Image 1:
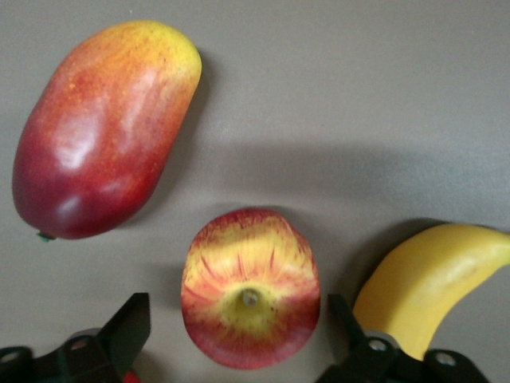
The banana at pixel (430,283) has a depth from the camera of 6.3 inches.
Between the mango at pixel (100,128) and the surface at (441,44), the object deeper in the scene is the surface at (441,44).
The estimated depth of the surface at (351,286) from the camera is 7.7 inches.
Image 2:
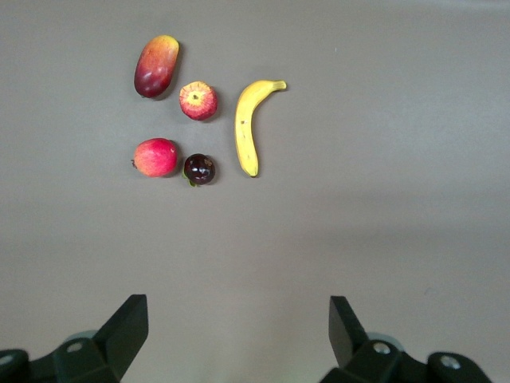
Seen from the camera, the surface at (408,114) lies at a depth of 23.7 inches.
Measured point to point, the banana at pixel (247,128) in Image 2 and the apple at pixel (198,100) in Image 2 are 4.0 inches apart.
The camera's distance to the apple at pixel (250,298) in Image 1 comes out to 5.3 inches.
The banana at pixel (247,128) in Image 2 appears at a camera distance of 23.0 inches.
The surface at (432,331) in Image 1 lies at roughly 6.4 inches from the camera.
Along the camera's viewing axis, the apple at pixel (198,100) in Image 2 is 21.9 inches out.
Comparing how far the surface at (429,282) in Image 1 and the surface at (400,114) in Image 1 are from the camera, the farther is the surface at (400,114) in Image 1.
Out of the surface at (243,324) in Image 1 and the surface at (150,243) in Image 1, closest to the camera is the surface at (243,324) in Image 1.
